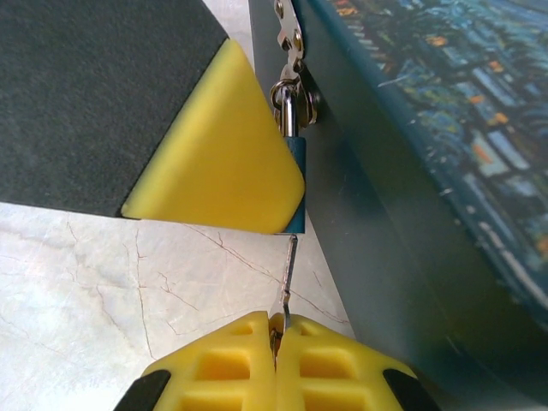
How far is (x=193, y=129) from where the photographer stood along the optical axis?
57mm

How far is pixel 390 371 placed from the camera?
0.063m

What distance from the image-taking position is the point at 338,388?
59mm

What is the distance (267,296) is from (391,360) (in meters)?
0.071

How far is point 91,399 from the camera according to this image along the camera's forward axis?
12.4cm

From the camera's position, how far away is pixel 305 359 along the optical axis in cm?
7.1

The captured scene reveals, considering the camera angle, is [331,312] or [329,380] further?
[331,312]

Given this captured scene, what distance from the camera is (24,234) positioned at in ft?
0.578

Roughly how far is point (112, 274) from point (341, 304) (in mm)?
102

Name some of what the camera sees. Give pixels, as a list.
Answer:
- padlock [295, 148]
- key [289, 277]

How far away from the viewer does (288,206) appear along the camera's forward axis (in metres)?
0.080

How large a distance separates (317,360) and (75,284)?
128mm

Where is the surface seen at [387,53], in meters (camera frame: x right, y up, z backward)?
(0.022, 0.028, -0.061)

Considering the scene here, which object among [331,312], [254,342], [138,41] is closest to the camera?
[138,41]

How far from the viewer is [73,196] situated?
5.3 centimetres

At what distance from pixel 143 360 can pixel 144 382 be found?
77mm

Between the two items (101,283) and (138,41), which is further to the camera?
(101,283)

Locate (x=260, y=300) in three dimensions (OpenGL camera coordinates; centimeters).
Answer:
(-0.4, -3.7, -13.2)
